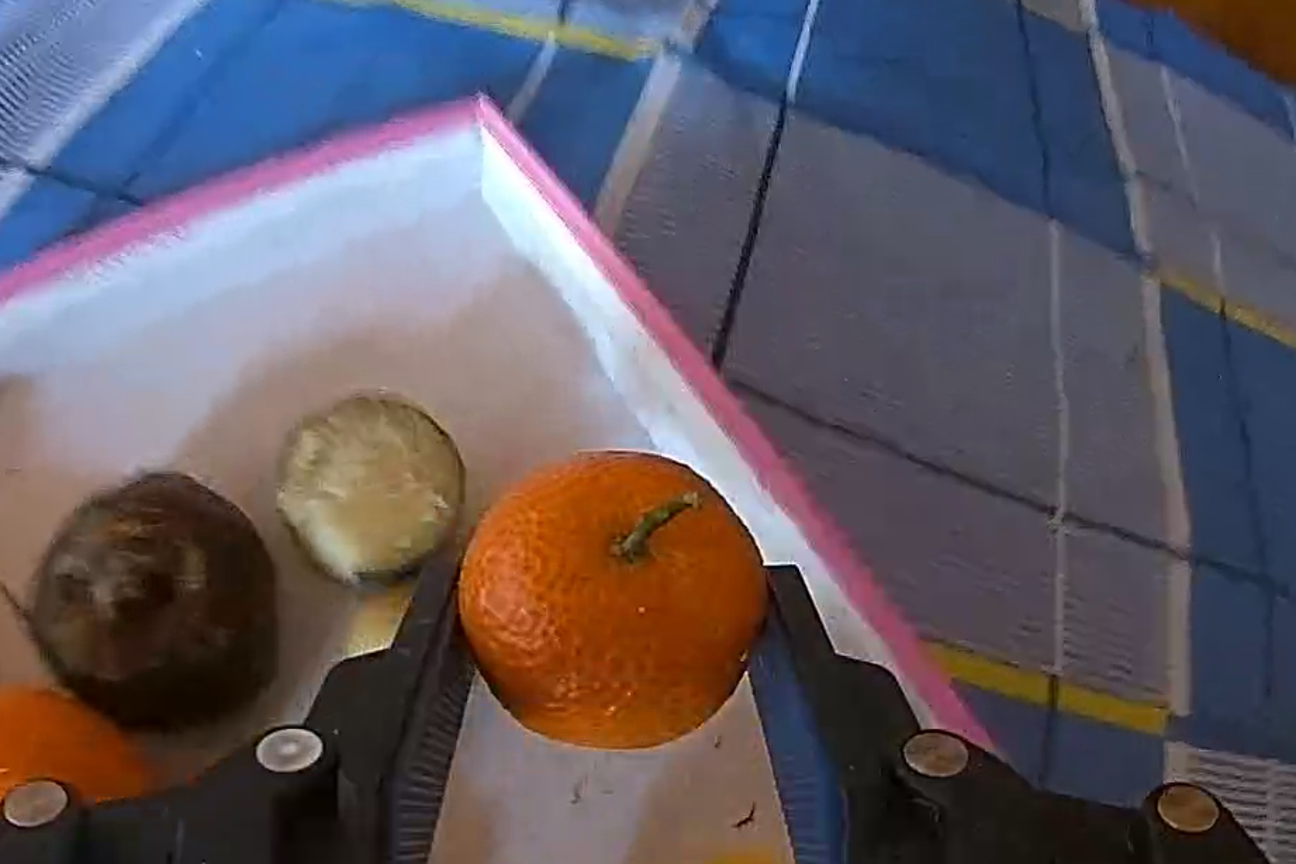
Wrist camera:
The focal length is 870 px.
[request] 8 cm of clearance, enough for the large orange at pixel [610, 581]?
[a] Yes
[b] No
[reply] a
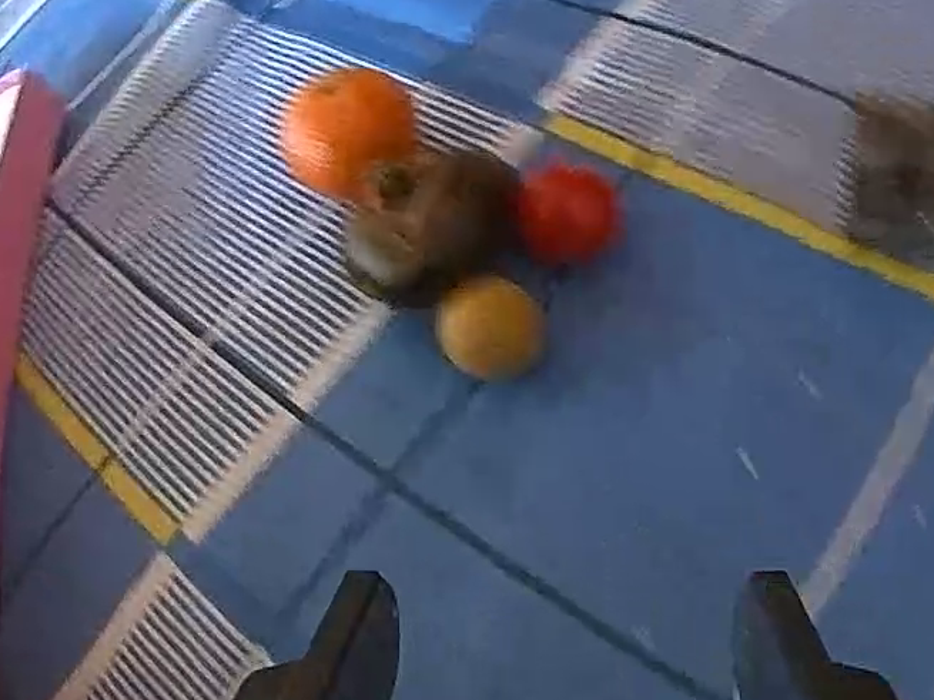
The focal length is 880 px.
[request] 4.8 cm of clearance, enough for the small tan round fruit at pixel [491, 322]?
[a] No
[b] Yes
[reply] b
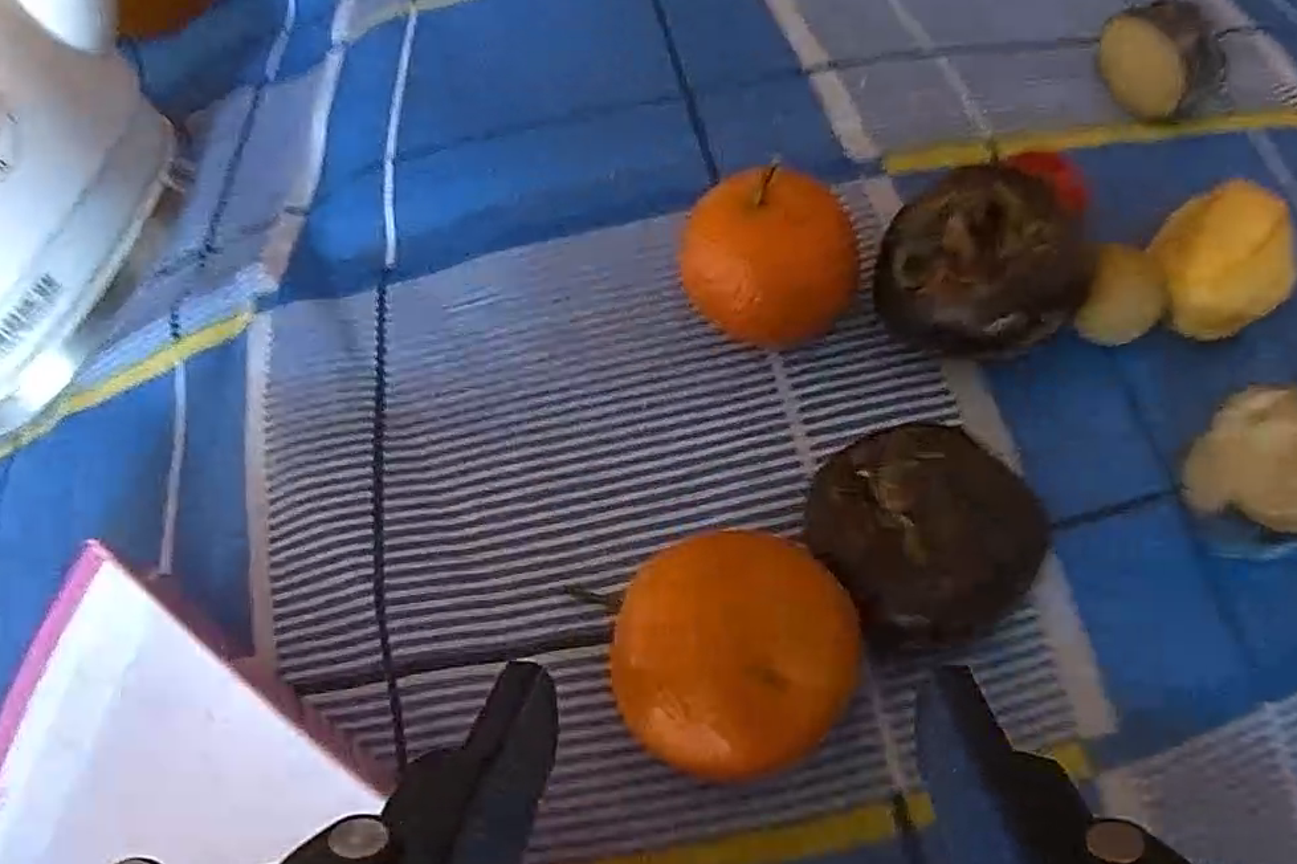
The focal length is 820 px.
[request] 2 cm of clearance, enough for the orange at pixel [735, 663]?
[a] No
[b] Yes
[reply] a
